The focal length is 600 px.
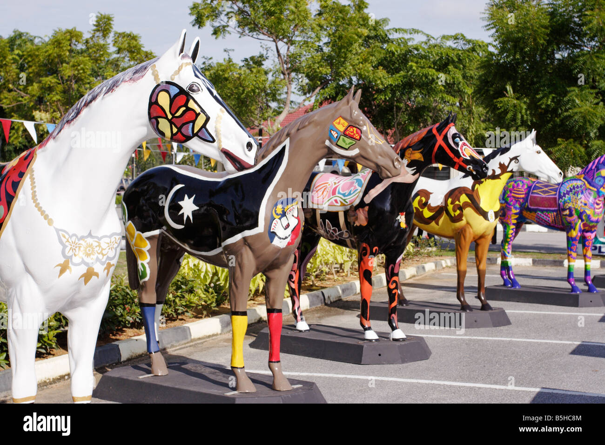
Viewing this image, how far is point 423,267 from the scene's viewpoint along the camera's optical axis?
513 inches

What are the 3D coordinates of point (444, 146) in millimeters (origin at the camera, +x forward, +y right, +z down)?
(6355, 1507, -809)

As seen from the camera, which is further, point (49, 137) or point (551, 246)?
point (551, 246)

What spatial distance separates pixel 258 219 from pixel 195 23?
16244 millimetres

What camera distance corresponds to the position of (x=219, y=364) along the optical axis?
5.79 metres

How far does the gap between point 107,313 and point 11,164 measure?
11.4ft

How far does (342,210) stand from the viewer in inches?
254

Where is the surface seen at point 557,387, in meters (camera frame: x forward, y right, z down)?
(5.19, 2.22, 1.43)

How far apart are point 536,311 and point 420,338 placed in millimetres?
3348

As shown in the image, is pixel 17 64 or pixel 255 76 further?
pixel 17 64

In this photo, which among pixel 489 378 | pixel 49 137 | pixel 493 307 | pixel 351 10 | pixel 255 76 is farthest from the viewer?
pixel 351 10

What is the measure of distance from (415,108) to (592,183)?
12312 millimetres

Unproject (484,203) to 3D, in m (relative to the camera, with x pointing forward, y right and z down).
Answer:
(7.99, 2.44, -0.26)

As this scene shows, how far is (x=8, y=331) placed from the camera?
114 inches

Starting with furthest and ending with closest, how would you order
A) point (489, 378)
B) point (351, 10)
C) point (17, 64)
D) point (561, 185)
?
point (17, 64) → point (351, 10) → point (561, 185) → point (489, 378)

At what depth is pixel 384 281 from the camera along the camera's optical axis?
11312 millimetres

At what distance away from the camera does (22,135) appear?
25047mm

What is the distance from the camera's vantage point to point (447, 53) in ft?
65.4

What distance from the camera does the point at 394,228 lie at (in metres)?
6.15

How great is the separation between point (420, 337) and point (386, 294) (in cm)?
368

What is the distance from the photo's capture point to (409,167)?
21.0ft

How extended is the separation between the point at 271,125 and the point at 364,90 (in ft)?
12.2

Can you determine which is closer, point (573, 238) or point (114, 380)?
point (114, 380)
